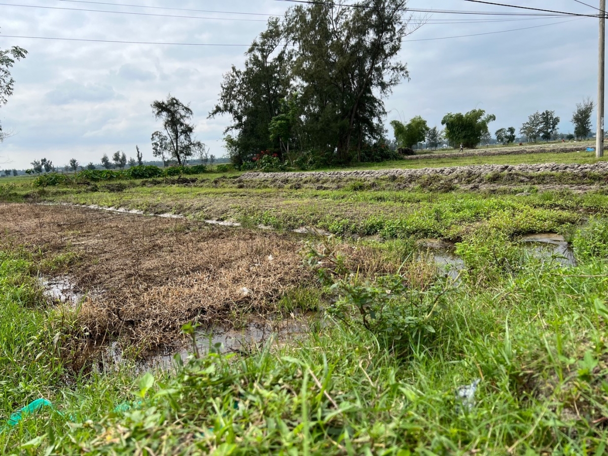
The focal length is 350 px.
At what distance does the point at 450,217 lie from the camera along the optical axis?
5.64m

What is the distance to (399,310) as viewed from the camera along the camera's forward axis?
199 cm

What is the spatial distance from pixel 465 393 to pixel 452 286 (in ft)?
4.03

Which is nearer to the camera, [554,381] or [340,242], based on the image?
[554,381]

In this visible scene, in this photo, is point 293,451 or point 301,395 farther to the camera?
point 301,395

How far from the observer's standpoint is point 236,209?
8.52 metres

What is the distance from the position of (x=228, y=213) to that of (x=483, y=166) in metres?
7.72

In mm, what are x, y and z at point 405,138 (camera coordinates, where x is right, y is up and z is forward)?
(11684, 10311, 40594)

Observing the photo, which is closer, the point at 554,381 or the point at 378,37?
the point at 554,381

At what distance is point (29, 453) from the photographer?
1.35m

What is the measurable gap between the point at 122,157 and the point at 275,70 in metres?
28.4

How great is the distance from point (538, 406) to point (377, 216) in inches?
203

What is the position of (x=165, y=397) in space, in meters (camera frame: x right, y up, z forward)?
(-0.47, -0.58, 1.20)

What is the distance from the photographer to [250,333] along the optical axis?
281cm

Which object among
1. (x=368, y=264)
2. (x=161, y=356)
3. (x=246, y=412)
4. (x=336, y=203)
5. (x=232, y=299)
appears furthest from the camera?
(x=336, y=203)

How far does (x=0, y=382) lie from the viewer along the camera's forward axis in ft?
6.88

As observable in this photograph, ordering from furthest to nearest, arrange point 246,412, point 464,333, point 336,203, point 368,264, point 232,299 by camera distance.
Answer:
1. point 336,203
2. point 368,264
3. point 232,299
4. point 464,333
5. point 246,412

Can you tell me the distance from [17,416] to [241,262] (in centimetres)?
257

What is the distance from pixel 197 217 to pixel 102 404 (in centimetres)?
662

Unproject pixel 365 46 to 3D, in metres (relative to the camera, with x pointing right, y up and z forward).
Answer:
(4.01, 11.77, 22.81)

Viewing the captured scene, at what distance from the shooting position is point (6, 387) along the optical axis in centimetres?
208

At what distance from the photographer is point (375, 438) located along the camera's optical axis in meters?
0.93

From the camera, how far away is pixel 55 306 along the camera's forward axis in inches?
129
